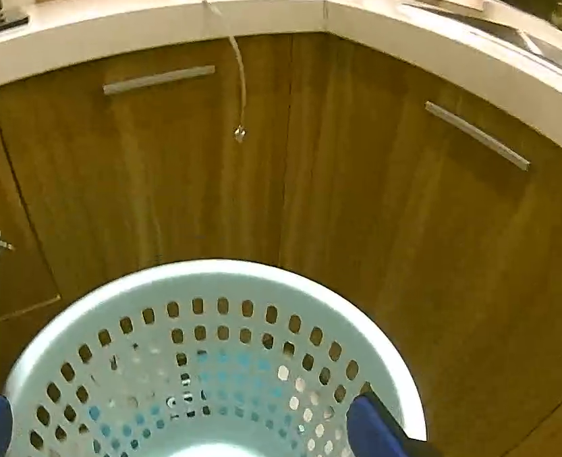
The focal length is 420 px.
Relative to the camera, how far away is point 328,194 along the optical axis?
0.70 meters

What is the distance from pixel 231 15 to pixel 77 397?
451mm

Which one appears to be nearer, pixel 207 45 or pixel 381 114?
pixel 207 45

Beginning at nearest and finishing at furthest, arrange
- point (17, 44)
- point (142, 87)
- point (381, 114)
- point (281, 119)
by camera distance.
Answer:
point (17, 44) → point (142, 87) → point (381, 114) → point (281, 119)

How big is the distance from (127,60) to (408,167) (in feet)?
1.21

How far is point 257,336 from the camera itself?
1.141ft

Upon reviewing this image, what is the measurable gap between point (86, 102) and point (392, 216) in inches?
16.83

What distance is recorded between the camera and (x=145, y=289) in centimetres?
30.8

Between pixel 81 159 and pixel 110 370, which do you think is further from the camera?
pixel 81 159

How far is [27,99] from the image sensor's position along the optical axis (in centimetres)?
38.9

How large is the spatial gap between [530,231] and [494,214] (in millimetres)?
51

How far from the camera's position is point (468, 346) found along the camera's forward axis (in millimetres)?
498

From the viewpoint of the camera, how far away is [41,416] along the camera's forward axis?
0.778 feet

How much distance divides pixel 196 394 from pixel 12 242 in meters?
0.32

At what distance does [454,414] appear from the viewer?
1.759ft

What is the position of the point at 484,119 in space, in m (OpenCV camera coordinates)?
(0.224, -0.120, 0.401)

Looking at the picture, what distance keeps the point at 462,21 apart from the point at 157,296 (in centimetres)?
59.0

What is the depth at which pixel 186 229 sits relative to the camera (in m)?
0.63

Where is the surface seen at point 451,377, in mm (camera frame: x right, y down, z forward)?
(254, 197, 534)

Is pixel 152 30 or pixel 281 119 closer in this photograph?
pixel 152 30

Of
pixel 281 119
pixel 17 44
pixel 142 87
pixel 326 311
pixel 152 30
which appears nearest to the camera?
pixel 326 311

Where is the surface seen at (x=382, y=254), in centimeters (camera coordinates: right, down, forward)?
(15.6, 3.6, 62.3)

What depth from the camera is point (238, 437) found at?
0.42 meters
